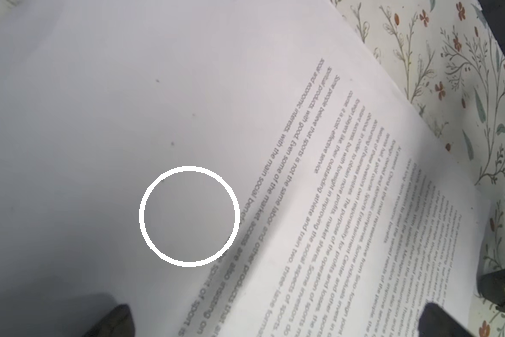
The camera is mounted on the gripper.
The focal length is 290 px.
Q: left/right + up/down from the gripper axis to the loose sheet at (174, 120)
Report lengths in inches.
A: left 1.5 and up 1.9
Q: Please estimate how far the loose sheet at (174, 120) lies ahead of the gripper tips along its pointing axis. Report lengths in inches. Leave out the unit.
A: 1.8
